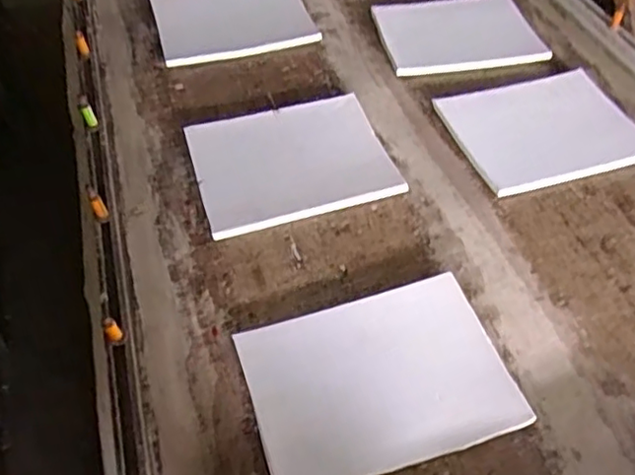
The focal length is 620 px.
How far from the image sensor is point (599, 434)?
629 mm

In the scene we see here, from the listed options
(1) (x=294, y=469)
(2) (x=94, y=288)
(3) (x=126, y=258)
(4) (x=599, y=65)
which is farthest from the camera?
(4) (x=599, y=65)

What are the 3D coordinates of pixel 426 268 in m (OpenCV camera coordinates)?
(0.135, 0.038, 0.759)

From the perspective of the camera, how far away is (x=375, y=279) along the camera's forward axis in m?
0.752

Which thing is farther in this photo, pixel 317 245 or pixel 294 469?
pixel 317 245

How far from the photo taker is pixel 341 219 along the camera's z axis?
0.817 meters

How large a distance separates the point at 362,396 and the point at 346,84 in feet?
1.726

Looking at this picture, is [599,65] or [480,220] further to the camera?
[599,65]

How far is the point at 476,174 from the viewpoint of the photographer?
33.61 inches

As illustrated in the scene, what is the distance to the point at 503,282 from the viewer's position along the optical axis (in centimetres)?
74.8

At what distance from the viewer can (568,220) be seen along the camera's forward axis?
799mm

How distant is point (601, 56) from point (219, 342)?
2.518 ft

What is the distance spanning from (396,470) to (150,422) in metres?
0.261

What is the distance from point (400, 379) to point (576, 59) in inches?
25.88

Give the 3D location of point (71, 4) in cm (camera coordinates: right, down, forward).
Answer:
(-42.8, -40.7, 109.2)

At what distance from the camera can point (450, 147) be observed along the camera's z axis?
2.921 feet

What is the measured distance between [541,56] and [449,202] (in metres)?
0.352

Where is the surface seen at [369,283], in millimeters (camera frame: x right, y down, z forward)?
(63, 55, 749)

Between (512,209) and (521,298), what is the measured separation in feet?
0.458

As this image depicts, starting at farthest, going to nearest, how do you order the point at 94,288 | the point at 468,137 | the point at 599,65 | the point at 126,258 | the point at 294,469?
the point at 599,65 → the point at 468,137 → the point at 126,258 → the point at 94,288 → the point at 294,469

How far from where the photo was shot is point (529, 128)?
893 mm

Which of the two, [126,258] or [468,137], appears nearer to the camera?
[126,258]

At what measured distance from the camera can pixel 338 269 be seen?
765 mm
